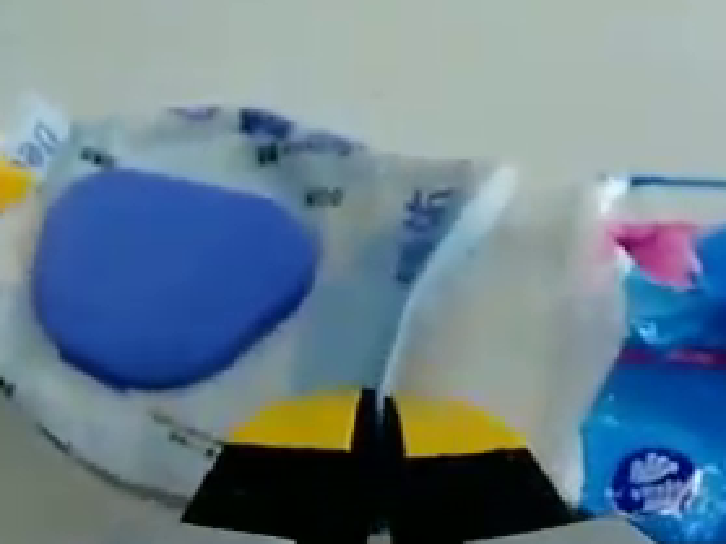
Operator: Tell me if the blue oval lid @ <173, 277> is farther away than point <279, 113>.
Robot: no
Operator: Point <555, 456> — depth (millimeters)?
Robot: 113 millimeters
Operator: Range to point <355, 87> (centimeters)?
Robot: 19.7 centimeters
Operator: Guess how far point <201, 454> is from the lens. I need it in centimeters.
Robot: 13.6 centimeters
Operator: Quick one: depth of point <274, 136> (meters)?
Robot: 0.183 meters
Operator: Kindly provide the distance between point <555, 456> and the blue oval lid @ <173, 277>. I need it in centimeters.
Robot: 11.7 centimeters
